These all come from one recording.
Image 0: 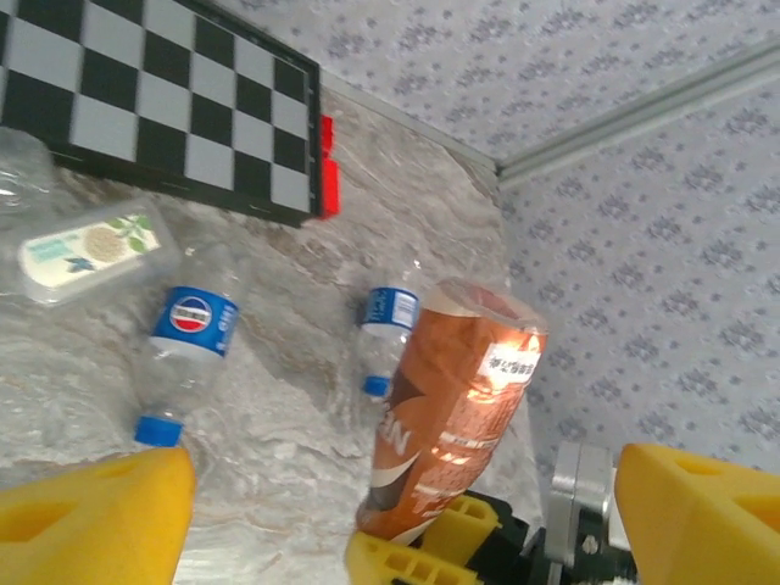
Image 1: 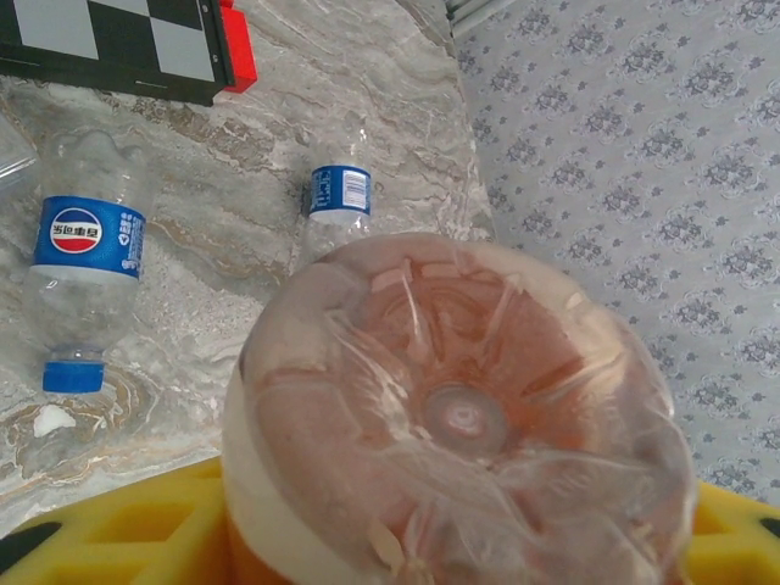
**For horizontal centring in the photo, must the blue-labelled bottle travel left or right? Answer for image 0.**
right

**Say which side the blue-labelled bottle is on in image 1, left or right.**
left

